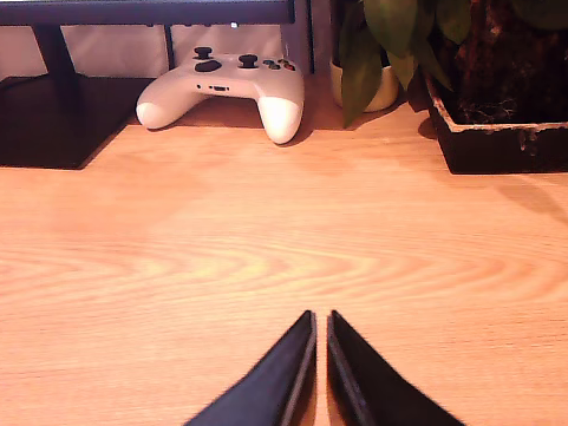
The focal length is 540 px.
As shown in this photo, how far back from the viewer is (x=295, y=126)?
455 mm

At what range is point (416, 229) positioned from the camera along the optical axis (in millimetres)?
353

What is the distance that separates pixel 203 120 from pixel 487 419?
36.5 centimetres

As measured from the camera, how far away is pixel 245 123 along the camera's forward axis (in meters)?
0.50

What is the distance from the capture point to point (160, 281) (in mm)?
336

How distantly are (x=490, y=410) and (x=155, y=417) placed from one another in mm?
157

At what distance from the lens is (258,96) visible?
0.47 m

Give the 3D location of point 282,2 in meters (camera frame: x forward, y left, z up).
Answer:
(0.385, 0.001, 0.150)

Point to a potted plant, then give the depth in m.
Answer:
[517, 129], 0.373 m

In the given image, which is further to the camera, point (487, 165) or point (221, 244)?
point (487, 165)

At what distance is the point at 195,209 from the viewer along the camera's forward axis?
39.5 cm

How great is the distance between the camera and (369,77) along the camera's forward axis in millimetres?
461

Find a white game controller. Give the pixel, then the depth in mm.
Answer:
(222, 87), 481 mm

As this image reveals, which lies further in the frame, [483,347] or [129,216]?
[129,216]

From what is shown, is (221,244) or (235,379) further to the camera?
(221,244)

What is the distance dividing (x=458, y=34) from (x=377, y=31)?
60mm

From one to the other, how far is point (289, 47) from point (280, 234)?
0.28 metres

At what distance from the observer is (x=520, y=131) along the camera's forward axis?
0.37 metres

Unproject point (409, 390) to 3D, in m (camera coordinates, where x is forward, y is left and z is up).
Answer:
(0.091, -0.021, -0.030)
